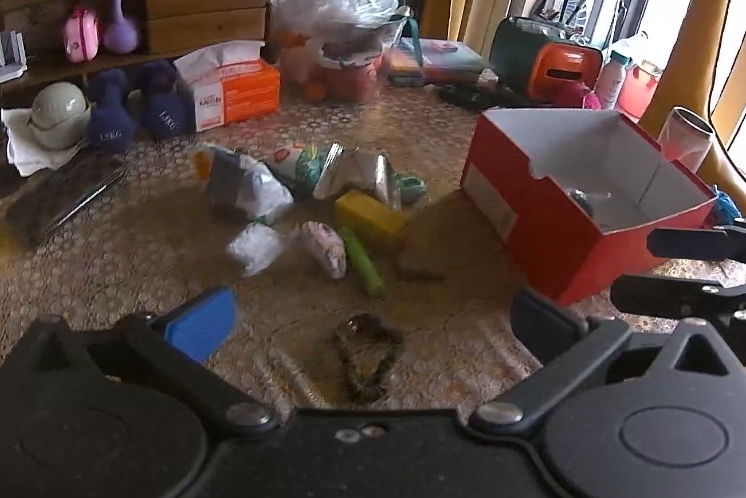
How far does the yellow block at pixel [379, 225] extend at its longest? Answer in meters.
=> 0.076 m
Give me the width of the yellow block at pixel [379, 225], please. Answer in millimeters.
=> 43 mm
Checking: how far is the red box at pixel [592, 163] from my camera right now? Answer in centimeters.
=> 61.4 cm
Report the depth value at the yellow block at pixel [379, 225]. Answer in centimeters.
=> 41.3 cm
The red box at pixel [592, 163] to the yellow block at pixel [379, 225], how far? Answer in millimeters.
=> 402 mm
